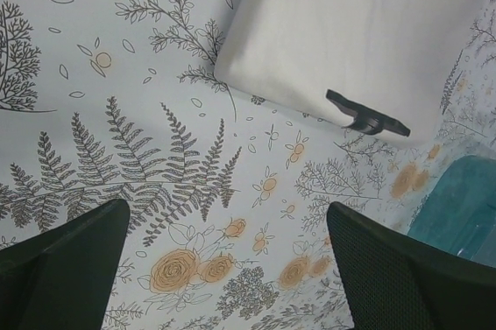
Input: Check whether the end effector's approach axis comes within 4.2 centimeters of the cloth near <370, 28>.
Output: no
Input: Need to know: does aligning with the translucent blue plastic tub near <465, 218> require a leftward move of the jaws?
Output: no
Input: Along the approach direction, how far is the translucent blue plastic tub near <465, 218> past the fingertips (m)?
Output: 0.124 meters
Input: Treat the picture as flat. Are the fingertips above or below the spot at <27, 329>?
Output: above
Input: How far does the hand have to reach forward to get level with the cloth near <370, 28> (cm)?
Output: 14.5 centimeters
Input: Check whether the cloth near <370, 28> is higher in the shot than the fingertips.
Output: yes
